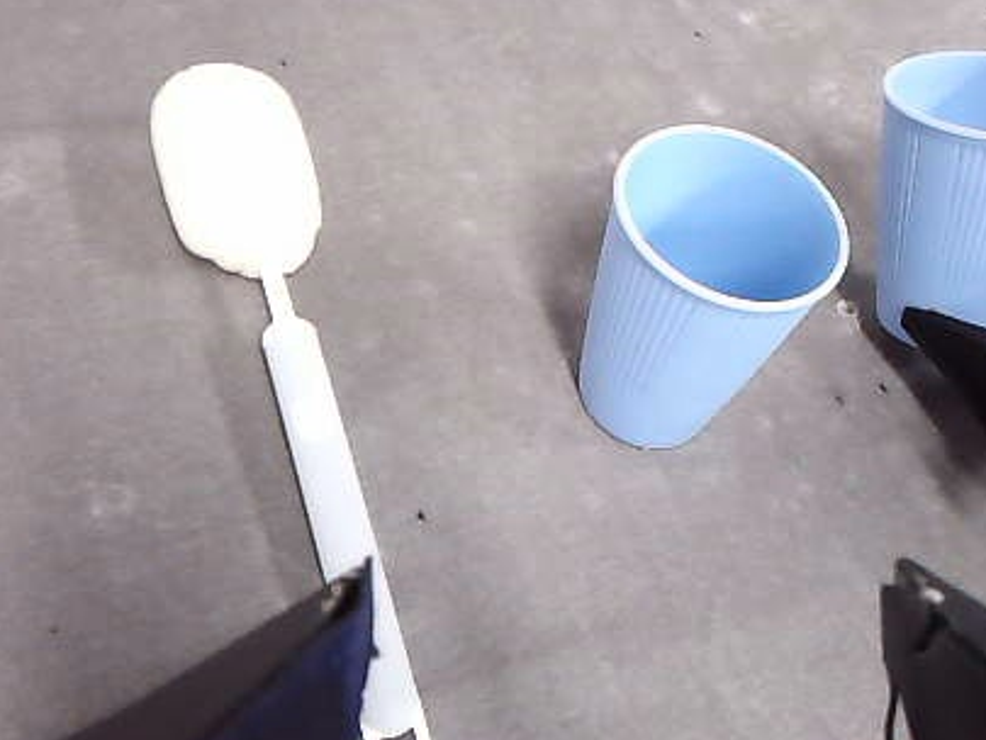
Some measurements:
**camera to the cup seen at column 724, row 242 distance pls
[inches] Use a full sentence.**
In this image, the depth of the cup seen at column 724, row 242 is roughly 17.1 in.

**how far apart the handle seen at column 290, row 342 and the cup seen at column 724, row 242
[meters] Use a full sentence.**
The direct distance between the handle seen at column 290, row 342 and the cup seen at column 724, row 242 works out to 0.168 m.

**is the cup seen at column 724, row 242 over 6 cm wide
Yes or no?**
yes

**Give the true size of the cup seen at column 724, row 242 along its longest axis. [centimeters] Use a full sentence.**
Lengthwise, the cup seen at column 724, row 242 comes in at around 11.8 cm.

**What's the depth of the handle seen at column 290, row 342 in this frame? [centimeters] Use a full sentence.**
From the viewpoint of this photo, the handle seen at column 290, row 342 is 39.9 cm away.

